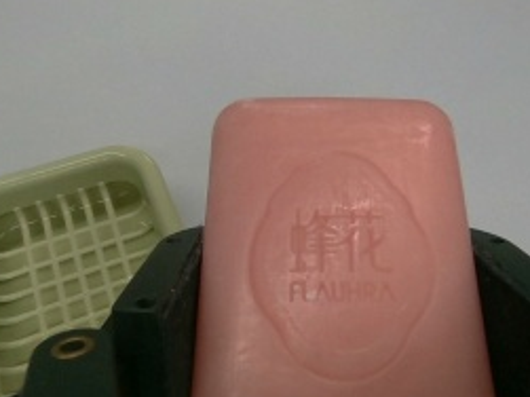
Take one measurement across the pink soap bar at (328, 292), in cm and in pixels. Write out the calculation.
Physical size ≈ 4.8 cm
Opposite edges: (201, 292), (476, 292)
Apparent size = 476 − 201 = 275 px
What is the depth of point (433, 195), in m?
0.08
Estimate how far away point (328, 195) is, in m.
0.08
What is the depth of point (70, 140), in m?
0.23
